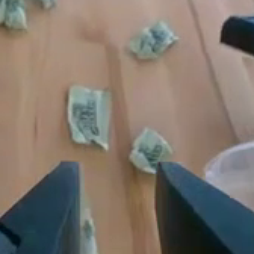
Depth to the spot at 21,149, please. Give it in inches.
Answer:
About 13.7 in from the camera.
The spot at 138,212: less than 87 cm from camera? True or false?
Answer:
true
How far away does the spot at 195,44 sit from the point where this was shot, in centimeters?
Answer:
Estimated at 48.3 cm.
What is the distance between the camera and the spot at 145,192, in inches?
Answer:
Estimated at 14.3 in.
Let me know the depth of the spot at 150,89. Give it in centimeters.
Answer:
Approximately 42.6 cm.
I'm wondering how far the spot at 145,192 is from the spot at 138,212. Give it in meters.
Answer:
Straight line: 0.018 m.
